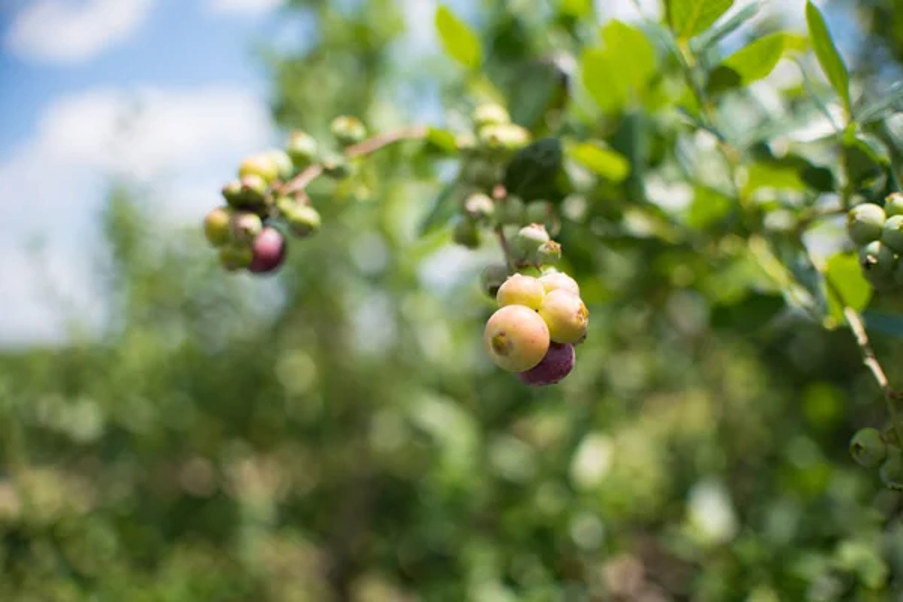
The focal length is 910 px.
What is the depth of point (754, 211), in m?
0.246
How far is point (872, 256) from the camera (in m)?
0.184
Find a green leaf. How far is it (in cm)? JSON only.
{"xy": [753, 62], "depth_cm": 21.1}
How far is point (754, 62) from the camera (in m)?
0.211
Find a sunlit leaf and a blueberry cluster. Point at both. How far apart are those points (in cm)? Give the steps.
Sunlit leaf: pixel (846, 285), depth ≈ 21.6 cm
Blueberry cluster: pixel (274, 200), depth ≈ 22.1 cm
Gap in the image plane ≈ 13.9 cm
Depth gap = 22.1 - 21.6 = 0.5 cm
Total distance = √(gap in the image plane² + depth gap²) = √(13.9² + 0.5²) = 13.9 cm
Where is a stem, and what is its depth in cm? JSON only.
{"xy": [352, 154], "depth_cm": 23.8}
